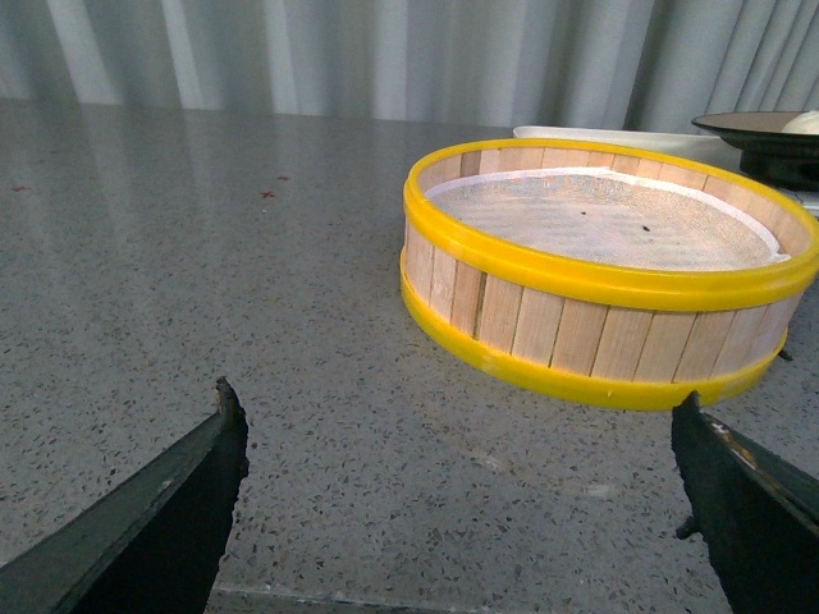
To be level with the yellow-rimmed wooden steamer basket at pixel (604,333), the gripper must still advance 3.9 in.
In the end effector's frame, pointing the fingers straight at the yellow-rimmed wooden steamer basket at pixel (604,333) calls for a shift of 2.8 in to the right and 1.6 in down.
